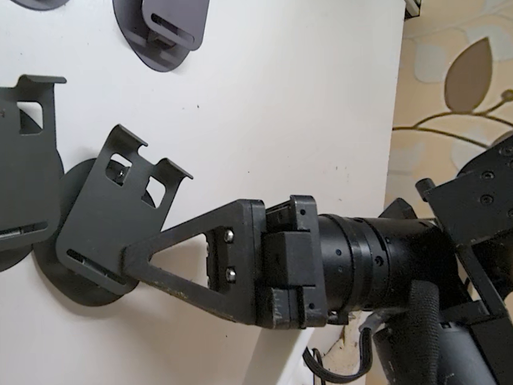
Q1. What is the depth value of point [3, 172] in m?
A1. Approx. 0.181 meters

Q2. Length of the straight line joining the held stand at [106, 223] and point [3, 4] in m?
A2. Approx. 0.131 meters

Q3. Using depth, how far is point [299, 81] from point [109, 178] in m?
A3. Approx. 0.278 meters

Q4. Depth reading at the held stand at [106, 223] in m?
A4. Approx. 0.237 meters

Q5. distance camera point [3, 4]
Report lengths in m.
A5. Approx. 0.185 meters

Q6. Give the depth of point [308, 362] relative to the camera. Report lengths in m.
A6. Approx. 0.281 meters

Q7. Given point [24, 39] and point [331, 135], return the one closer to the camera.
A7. Point [24, 39]

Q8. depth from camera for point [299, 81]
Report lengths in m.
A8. Approx. 0.460 meters

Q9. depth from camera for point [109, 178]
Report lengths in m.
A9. Approx. 0.243 meters

